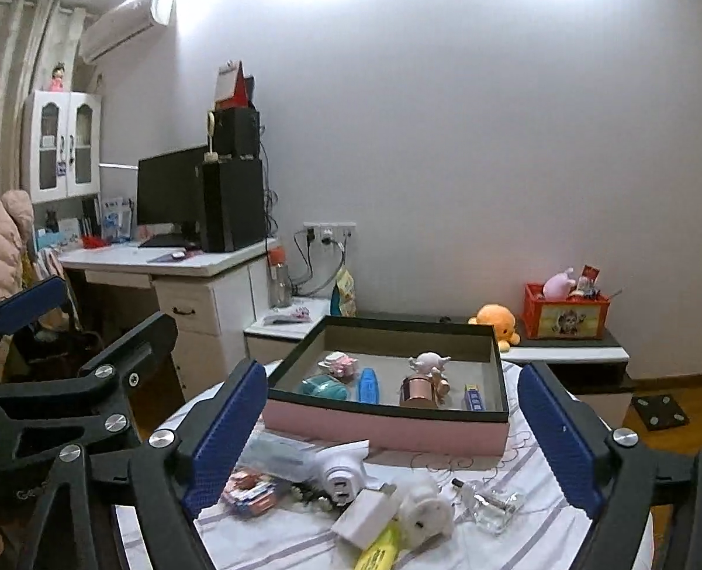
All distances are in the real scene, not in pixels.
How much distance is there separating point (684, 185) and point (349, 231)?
159.0 centimetres

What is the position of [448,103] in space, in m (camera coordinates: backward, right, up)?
(-1.291, 0.382, 0.734)

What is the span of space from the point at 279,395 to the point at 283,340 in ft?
3.153

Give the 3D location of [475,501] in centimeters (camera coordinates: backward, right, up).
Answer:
(-27.7, 10.9, -20.4)

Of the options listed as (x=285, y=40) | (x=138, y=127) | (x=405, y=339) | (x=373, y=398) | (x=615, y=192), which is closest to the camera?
(x=373, y=398)

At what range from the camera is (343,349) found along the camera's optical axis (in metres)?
0.598

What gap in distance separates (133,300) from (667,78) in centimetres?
331.2

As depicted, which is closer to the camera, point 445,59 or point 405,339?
point 405,339

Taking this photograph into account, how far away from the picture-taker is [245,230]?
1.455 m

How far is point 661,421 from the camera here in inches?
42.39

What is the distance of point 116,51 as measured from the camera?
1.659 m

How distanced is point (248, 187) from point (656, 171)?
70.34 inches

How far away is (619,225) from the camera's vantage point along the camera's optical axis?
1.213m

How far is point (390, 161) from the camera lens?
142.7 cm

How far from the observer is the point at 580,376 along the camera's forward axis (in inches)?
42.61

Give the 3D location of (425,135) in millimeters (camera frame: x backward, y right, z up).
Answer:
(-1357, 293, 606)

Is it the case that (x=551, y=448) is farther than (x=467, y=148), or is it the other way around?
(x=467, y=148)

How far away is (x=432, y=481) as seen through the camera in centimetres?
27.9

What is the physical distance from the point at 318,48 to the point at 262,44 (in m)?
0.313

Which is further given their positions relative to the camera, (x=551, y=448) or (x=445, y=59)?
(x=445, y=59)

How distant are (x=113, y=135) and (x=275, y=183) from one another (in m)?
1.357

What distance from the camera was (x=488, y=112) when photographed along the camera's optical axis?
1257 mm

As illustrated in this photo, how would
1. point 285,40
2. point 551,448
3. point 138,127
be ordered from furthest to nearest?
1. point 138,127
2. point 285,40
3. point 551,448
